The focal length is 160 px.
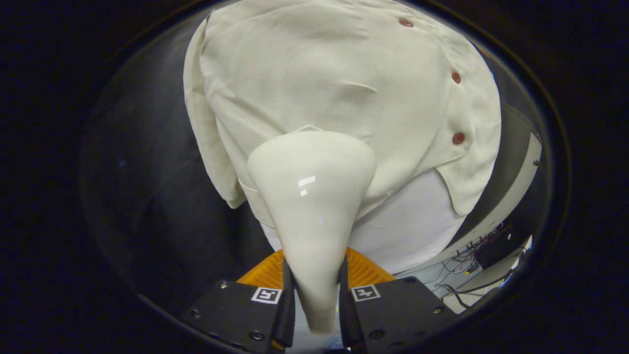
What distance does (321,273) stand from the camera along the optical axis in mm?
89

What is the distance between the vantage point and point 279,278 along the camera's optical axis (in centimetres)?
8.2

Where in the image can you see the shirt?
(344, 88)

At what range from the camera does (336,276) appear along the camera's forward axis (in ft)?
0.305

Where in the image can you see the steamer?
(311, 206)

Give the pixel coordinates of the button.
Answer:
(458, 138)

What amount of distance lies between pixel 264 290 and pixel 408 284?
0.253 feet

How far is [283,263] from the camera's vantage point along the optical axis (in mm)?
100

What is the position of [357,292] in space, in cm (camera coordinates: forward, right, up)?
(5.8, 1.9, -6.5)

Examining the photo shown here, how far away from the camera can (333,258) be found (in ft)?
0.309

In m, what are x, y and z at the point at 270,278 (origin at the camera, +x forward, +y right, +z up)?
(0.080, -0.032, -0.073)

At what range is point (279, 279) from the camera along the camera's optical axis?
0.263ft

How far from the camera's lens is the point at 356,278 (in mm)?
79

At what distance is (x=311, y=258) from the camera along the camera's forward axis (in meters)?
0.091
